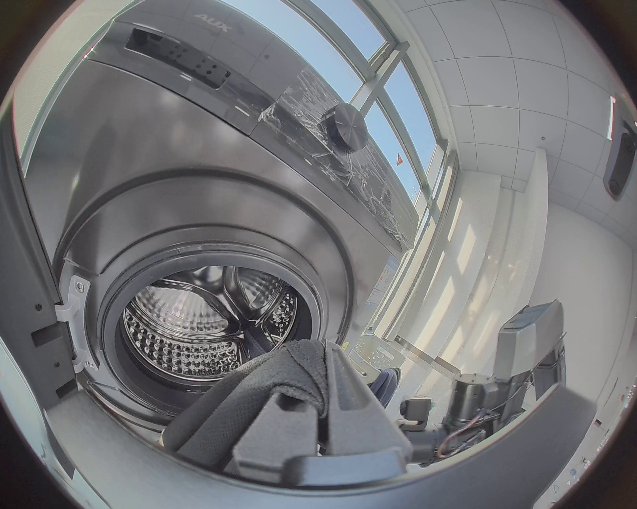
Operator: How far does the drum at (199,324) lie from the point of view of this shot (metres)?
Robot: The z-distance from the camera to the drum at (199,324) is 0.43 m.
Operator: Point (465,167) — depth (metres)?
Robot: The distance from the camera to point (465,167) is 2.05 m.
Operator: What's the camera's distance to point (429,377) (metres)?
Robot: The camera is separated from point (429,377) by 1.71 m.
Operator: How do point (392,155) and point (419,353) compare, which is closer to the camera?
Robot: In the comparison between point (392,155) and point (419,353), the closer to the camera is point (392,155).
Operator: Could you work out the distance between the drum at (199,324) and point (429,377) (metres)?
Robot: Measured in 3D, the distance from the drum at (199,324) to point (429,377) is 2.64 m.
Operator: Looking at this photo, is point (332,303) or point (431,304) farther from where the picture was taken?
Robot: Comparing point (332,303) with point (431,304), the object at greater depth is point (431,304).
